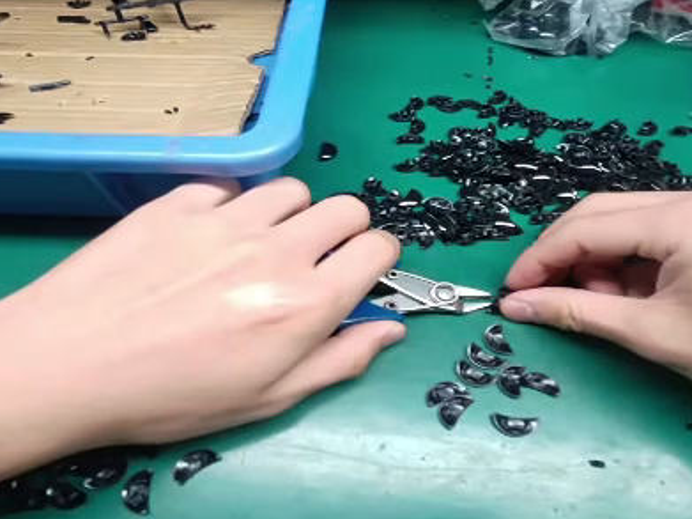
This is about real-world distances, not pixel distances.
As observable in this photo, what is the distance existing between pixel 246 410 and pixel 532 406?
0.10 metres

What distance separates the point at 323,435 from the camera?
0.673 feet

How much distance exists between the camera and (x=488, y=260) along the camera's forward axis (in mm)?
251

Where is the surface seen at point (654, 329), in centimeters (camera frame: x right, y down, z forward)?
(10.0, 3.0, 18.6)

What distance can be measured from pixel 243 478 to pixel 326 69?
0.29 m

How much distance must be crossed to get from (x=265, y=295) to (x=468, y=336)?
0.10 m

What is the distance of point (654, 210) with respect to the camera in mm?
182

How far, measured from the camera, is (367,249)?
0.646 ft

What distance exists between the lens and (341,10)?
1.332 feet

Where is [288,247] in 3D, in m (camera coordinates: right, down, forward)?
(-0.018, -0.005, 0.180)

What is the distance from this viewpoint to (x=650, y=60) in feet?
1.18

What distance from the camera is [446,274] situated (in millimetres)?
248

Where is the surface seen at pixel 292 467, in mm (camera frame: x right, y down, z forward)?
(-18, 91, 198)

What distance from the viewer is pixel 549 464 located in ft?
0.66

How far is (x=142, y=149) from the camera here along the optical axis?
0.19 m
